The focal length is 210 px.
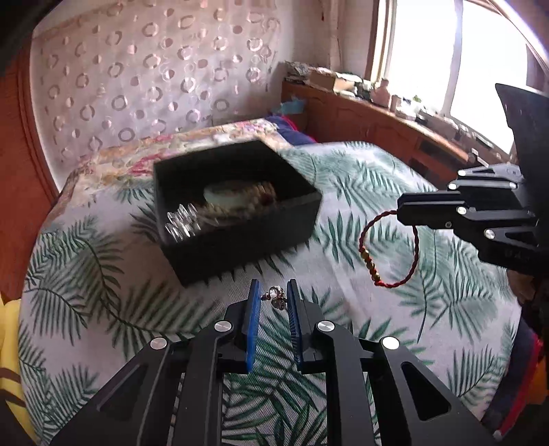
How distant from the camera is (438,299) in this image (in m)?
0.162

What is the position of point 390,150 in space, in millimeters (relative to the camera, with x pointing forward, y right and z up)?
(1172, 773, 555)

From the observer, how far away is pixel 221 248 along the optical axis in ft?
0.491

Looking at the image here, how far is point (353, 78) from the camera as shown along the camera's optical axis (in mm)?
1348

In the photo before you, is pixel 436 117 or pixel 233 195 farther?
pixel 436 117

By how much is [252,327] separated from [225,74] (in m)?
2.118

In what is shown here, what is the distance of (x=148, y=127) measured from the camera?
4.908ft

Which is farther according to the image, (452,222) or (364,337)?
(364,337)

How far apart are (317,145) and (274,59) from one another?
196.8 cm

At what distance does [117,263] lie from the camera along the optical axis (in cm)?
16.8

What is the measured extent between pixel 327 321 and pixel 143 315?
0.475 feet

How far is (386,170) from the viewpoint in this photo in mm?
336

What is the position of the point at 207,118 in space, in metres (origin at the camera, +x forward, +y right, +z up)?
(1.747, -0.643, 1.109)

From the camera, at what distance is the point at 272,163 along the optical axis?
22.1 cm

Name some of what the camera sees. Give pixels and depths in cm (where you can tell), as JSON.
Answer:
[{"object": "window", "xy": [446, 58]}, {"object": "bed", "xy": [360, 178], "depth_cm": 30.2}, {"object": "bangle", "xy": [223, 194]}, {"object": "cord bracelet", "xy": [388, 254]}, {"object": "small earring", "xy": [276, 299], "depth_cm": 12.4}, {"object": "box", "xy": [240, 240], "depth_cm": 15.4}]

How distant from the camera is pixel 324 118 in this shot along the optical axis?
1.561 metres

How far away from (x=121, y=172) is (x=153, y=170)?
94.3 cm

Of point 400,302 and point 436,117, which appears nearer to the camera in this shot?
point 400,302
